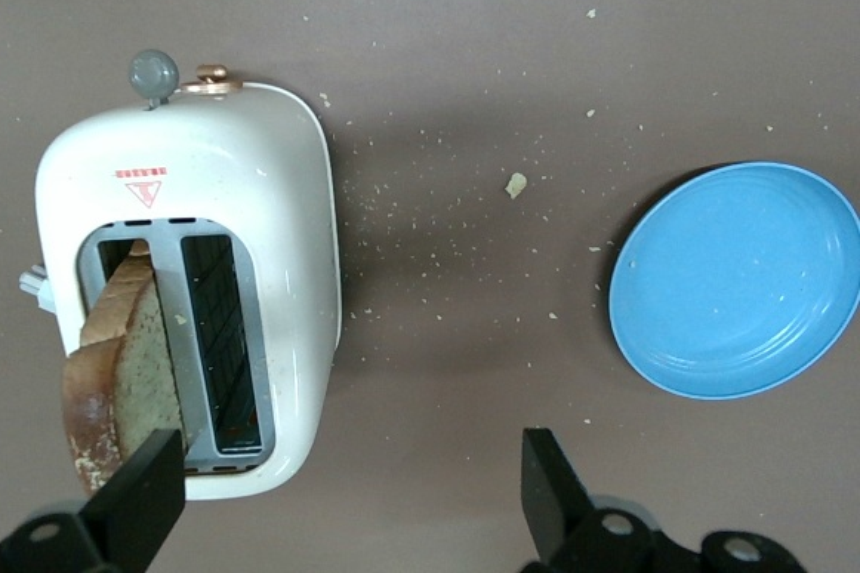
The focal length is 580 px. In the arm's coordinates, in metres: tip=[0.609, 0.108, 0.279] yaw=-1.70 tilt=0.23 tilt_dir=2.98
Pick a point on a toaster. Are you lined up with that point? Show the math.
Toaster: at (276, 173)
Spot straight below the gripper: (379, 186)
Offset right in the picture ≈ -0.045 m
Offset up in the picture ≈ 0.047 m
Picture right, in the arm's axes = (cos(yaw), sin(yaw)) = (cos(-1.70), sin(-1.70)) = (-0.129, -0.992)
Picture up, in the arm's axes = (-sin(yaw), cos(yaw)) = (0.992, -0.129)
Move = offset right × picture right + offset up × picture up = -0.045 × (-0.129, -0.992) + 0.047 × (0.992, -0.129) = (0.052, 0.039) m
Target = tip + move = (0.609, 0.108) + (0.052, 0.039) = (0.661, 0.147) m
Length of the move = √(0.052² + 0.039²) = 0.065 m
Lined up (within 0.02 m)? 0.065 ≥ 0.02, so no
